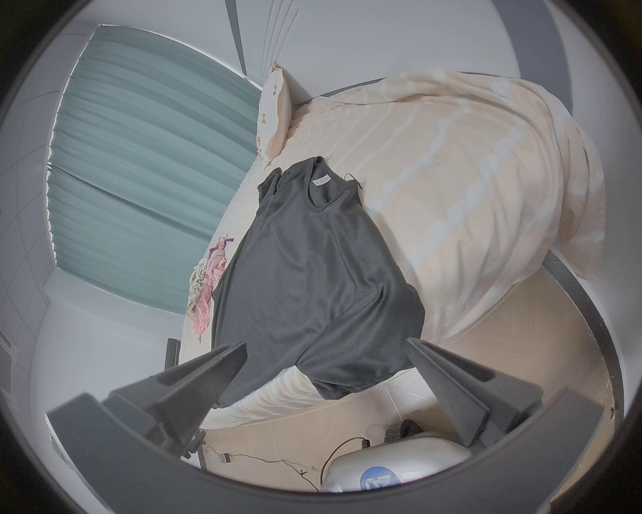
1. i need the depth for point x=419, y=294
It's 14.1 cm away.
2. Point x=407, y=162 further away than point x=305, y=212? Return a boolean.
false
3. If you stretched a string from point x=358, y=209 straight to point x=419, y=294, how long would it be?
It comes to 11.4 cm.
